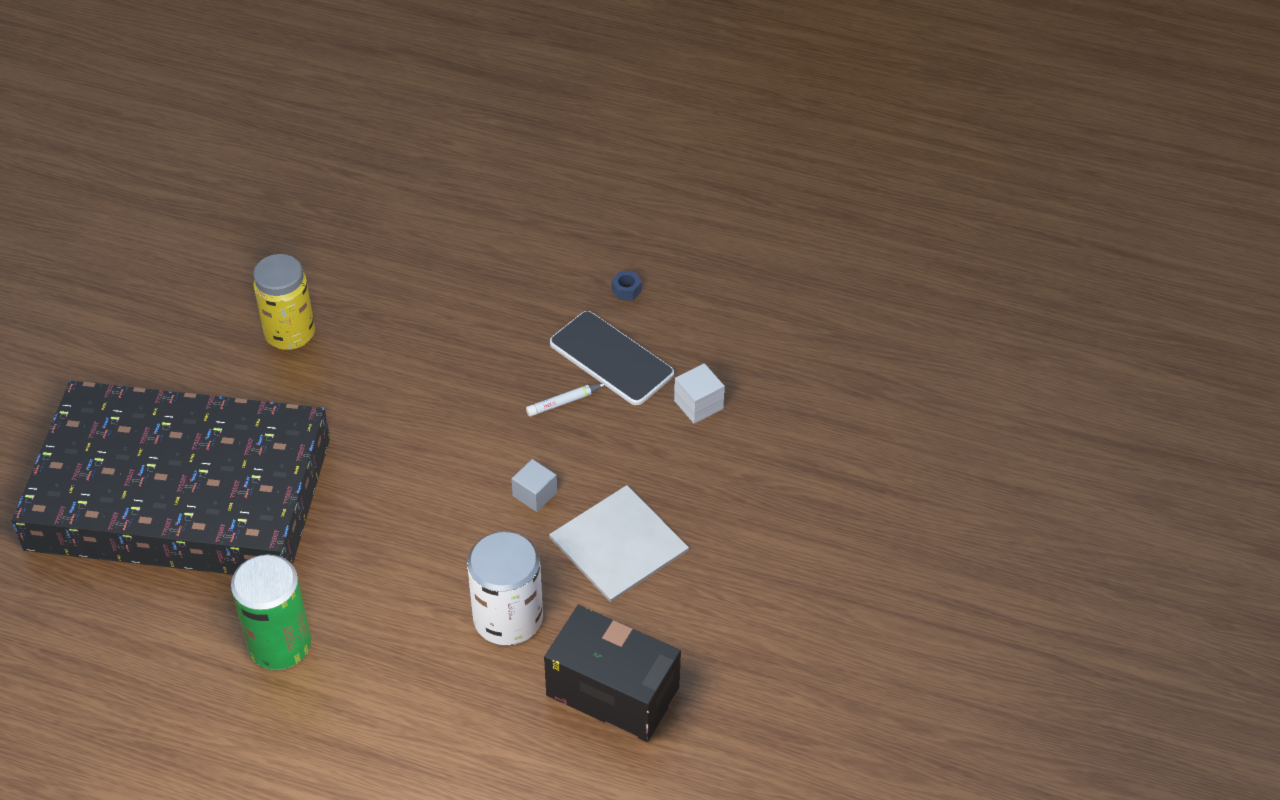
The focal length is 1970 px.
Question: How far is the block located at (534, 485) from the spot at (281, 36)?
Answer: 0.87 m

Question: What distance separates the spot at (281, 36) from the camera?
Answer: 2.69 m

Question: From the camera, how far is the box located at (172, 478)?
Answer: 2.13 m

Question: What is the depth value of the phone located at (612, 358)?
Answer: 2.31 m

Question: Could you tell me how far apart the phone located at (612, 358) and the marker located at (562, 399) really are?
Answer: 0.09 m

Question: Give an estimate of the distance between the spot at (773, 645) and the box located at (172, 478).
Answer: 0.67 m

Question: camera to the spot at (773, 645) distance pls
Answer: 2.07 m

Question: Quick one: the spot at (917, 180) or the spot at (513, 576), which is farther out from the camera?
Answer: the spot at (917, 180)

